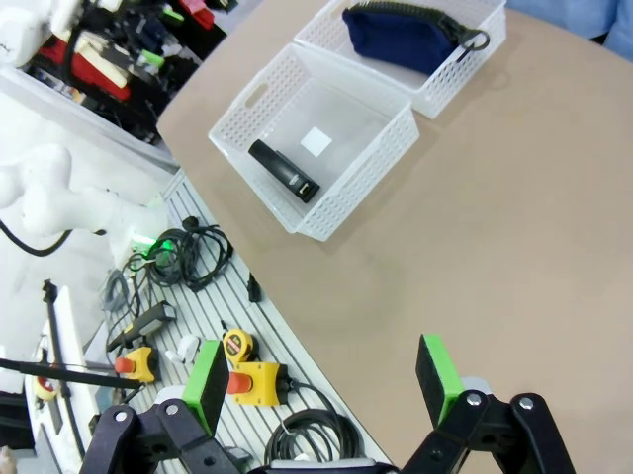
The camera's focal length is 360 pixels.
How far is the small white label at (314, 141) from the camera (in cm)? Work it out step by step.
Real span ≈ 3.9 cm
Edges: (307, 150), (324, 132)
Span in the image = √((324 - 307)² + (150 - 132)²) = 25 px
Depth = focal length · real span / span in the image = 360 · 3.9 / 25 = 56.2 cm
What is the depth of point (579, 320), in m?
0.289
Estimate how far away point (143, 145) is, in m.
2.043
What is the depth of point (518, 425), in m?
0.080
